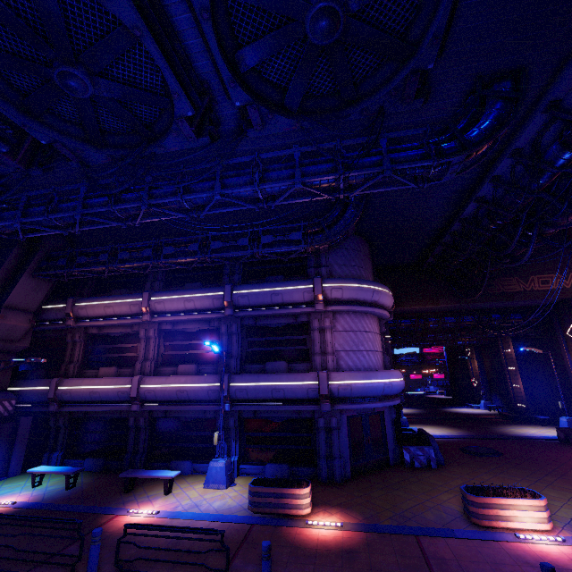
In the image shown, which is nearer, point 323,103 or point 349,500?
point 323,103

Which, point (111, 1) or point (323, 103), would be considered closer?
point (111, 1)

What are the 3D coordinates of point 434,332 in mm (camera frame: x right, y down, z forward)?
(13357, 4132, 25672)

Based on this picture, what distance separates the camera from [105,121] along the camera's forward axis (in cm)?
862

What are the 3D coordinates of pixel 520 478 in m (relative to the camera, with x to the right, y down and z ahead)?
(10.31, 8.46, 12.56)

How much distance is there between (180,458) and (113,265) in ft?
34.0

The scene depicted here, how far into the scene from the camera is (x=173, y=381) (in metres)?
14.7

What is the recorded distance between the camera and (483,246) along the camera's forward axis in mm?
16125

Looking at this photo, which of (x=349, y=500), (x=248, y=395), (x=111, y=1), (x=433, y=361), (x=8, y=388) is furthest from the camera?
(x=433, y=361)

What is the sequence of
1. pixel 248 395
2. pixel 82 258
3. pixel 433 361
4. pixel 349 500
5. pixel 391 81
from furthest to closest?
1. pixel 433 361
2. pixel 82 258
3. pixel 248 395
4. pixel 349 500
5. pixel 391 81

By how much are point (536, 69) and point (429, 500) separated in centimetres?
1447

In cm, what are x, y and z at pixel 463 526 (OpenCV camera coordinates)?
(550, 746, 886)

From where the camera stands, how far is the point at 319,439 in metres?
13.4

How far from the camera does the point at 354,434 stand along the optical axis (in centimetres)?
1401

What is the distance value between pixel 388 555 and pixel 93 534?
756 centimetres

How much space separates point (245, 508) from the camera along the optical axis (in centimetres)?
1040

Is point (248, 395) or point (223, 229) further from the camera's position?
point (223, 229)

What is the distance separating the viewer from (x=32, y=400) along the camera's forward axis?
16109 mm

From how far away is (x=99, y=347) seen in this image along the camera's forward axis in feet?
57.0

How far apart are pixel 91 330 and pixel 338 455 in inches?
621

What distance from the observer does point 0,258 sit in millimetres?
14641

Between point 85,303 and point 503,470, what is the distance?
939 inches

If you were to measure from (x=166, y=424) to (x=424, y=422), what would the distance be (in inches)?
900
